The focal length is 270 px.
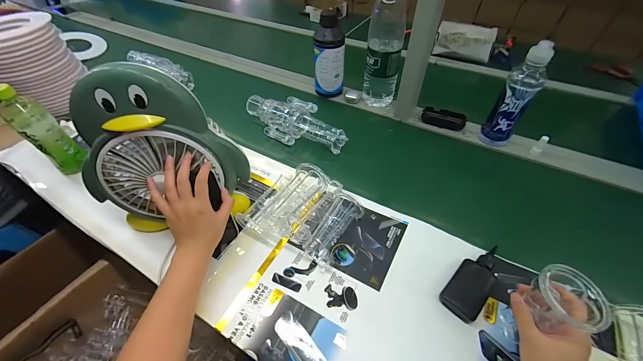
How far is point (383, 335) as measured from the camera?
0.405 meters

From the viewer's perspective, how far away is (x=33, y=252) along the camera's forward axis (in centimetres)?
95.6

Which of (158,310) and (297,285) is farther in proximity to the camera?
(297,285)

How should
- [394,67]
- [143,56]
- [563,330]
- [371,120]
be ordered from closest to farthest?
[563,330]
[394,67]
[371,120]
[143,56]

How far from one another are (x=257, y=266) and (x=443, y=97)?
1.039m

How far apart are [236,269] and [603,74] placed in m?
1.269

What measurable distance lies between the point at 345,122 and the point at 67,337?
0.882m

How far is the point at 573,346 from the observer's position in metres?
0.299

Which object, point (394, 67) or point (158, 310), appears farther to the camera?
point (394, 67)

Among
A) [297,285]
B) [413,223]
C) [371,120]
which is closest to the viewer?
[297,285]

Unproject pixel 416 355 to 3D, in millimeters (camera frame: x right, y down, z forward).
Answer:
(136, 250, 388)

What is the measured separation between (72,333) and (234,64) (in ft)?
2.746

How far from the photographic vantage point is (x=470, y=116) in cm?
105.4

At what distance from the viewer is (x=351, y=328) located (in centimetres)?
41.0

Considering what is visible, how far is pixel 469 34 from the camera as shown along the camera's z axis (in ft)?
3.649

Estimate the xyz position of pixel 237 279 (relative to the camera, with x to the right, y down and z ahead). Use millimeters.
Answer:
(-146, 170, 469)

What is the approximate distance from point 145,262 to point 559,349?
2.045ft

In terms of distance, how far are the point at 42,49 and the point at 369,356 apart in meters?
1.083

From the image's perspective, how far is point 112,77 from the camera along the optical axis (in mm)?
353

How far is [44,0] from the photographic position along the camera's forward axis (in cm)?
136.5

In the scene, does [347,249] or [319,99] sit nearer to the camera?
[347,249]

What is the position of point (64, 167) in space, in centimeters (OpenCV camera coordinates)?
(-58.2, -3.0, 61.5)

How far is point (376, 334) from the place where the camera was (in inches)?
16.01
